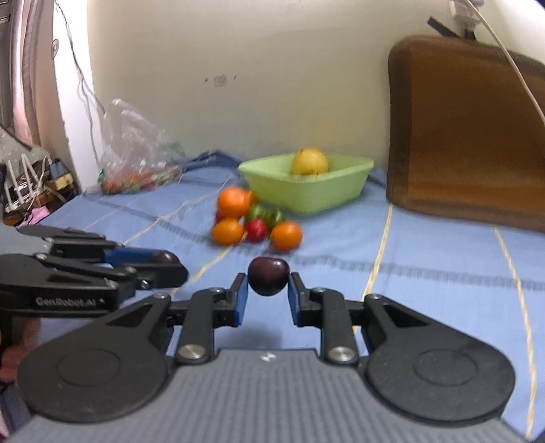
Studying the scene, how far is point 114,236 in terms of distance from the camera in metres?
0.34

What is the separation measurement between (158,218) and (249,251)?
0.624 ft

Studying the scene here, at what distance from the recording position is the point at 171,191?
0.48m

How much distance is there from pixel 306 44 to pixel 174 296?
1.401 ft

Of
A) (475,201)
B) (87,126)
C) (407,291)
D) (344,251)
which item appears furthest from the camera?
(87,126)

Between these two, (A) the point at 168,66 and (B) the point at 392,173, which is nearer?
(B) the point at 392,173

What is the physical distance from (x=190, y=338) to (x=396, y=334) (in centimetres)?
5.9

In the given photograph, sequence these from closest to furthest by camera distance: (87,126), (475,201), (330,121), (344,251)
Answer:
(344,251) → (475,201) → (330,121) → (87,126)

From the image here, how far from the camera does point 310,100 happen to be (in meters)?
0.41

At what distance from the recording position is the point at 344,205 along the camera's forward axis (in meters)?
0.34

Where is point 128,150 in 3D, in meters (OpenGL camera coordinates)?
(-0.323, 0.163, -0.507)

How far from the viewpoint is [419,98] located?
29.7 cm

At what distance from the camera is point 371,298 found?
86 mm

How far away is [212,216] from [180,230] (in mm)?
51

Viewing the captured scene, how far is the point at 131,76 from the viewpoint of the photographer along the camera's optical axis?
0.57 metres

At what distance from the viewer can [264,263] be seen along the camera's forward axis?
5.32 inches

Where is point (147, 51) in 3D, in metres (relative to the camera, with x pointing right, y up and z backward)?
(-0.322, 0.451, -0.506)

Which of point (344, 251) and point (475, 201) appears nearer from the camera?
point (344, 251)

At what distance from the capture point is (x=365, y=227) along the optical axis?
0.910 ft

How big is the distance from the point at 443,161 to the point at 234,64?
1.387 ft

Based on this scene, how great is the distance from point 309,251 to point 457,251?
0.524 feet

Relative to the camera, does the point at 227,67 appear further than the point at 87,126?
No

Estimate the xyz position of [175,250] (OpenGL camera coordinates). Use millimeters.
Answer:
(-108, -35, -281)
